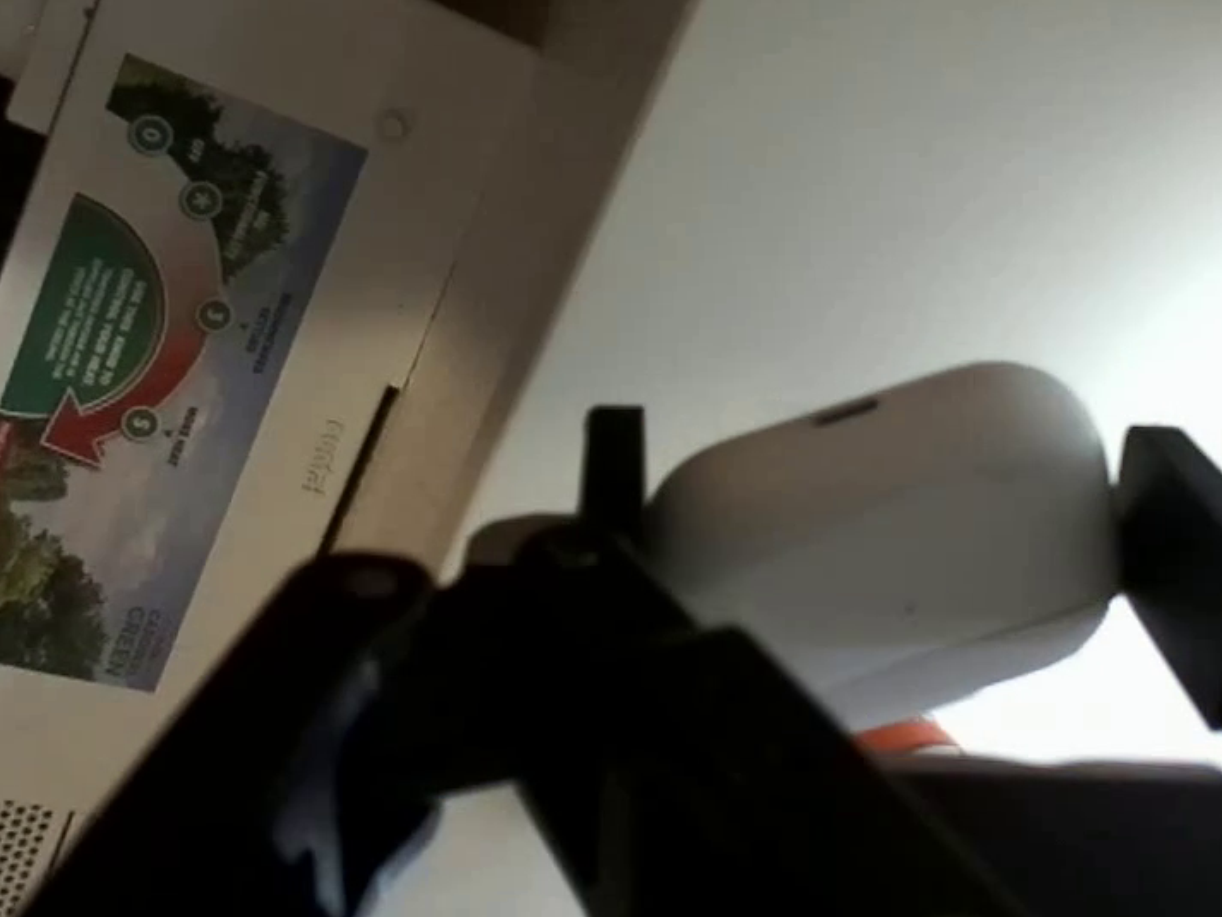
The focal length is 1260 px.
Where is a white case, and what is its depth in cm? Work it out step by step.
Pixel: (886, 530)
Endpoints: (840, 404), (937, 707)
Size in pixels = √((937 − 840)² + (707 − 404)²) = 318 px
Real size ≈ 4.1 cm
Distance from the camera = focal length × real size / size in pixels = 1260 × 4.1 / 318 = 16.2 cm
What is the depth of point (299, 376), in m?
0.42
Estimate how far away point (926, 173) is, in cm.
27.3
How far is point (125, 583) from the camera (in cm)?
42.3
